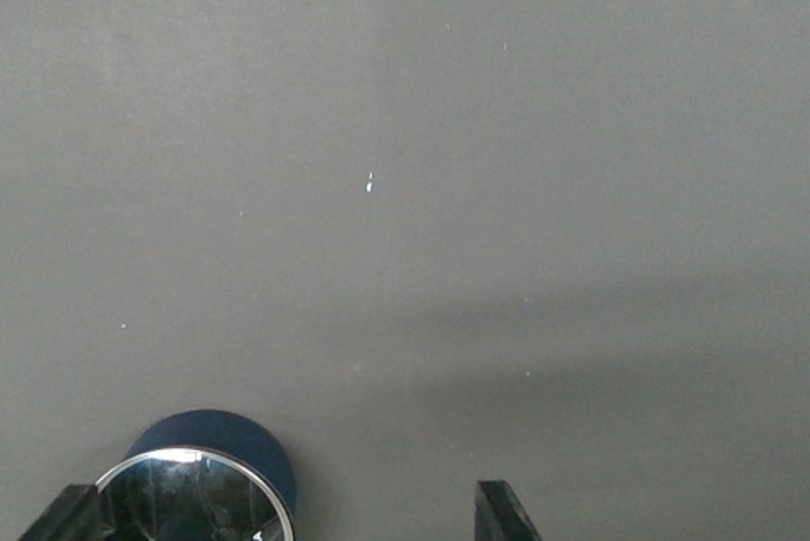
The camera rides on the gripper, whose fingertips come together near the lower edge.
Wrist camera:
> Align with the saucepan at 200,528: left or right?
left
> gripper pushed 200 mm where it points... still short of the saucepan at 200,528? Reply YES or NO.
YES
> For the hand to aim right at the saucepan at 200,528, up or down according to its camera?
down
